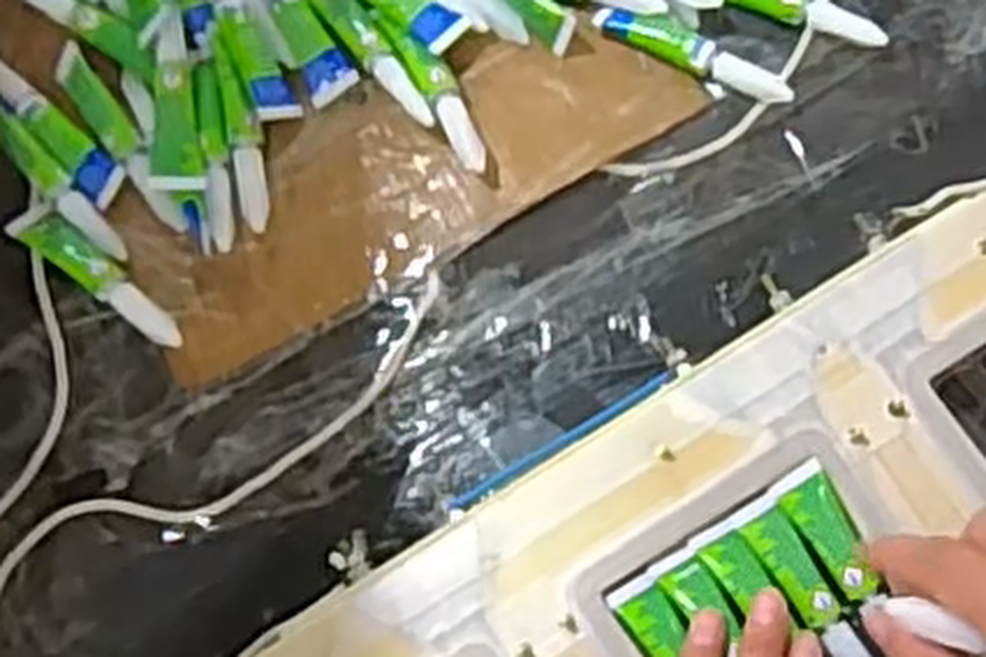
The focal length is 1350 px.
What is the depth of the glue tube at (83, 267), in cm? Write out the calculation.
Opposite edges: (20, 214), (182, 342)
Real size ≈ 7.9 cm
Size in the image = √((182 − 20)² + (342 − 214)²) = 206 px
Distance from the camera = focal length × real size / size in the image = 1350 × 7.9 / 206 = 51.8 cm
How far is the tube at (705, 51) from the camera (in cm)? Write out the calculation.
Opposite edges: (595, 9), (789, 104)
Real size ≈ 8.4 cm
Size in the image = √((789 − 595)² + (104 − 9)²) = 216 px
Distance from the camera = focal length × real size / size in the image = 1350 × 8.4 / 216 = 52.5 cm
